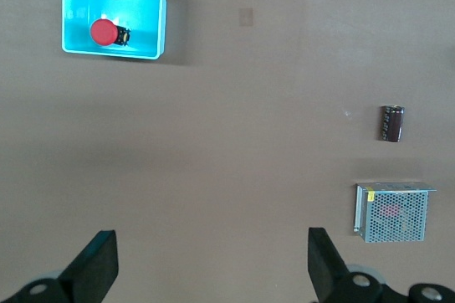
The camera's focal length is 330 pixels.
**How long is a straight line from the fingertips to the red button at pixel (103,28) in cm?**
approx. 39.5 cm

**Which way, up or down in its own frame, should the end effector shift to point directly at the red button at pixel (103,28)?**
up

